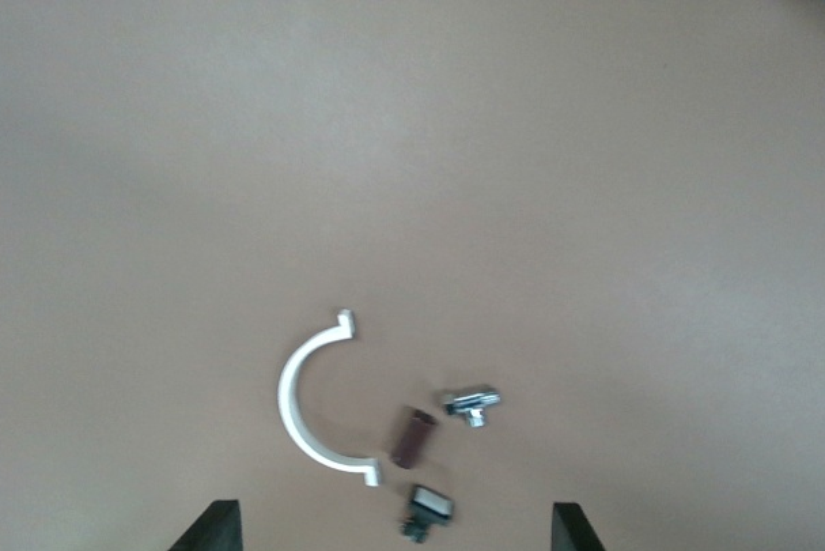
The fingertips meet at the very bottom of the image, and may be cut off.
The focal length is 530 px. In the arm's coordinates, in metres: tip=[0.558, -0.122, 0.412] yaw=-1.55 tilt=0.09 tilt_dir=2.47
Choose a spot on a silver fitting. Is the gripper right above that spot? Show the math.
Silver fitting: pixel (469, 402)
Spot straight below the gripper: (443, 327)
Offset right in the picture ≈ 0.028 m
Offset up in the picture ≈ -0.079 m
Picture right, in the arm's axes = (cos(yaw), sin(yaw)) = (cos(-1.55), sin(-1.55)) = (0.021, -1.000)
Picture up, in the arm's axes = (-sin(yaw), cos(yaw)) = (1.000, 0.021)
Move = offset right · picture right + offset up · picture up = 0.028 · (0.021, -1.000) + (-0.079) · (1.000, 0.021) = (-0.078, -0.030) m
New position = tip + move = (0.558, -0.122) + (-0.078, -0.030) = (0.480, -0.152) m
Distance to move = √((-0.078)² + (-0.030)²) = 0.084 m
Lined up (within 0.02 m)? 0.084 ≥ 0.02, so no
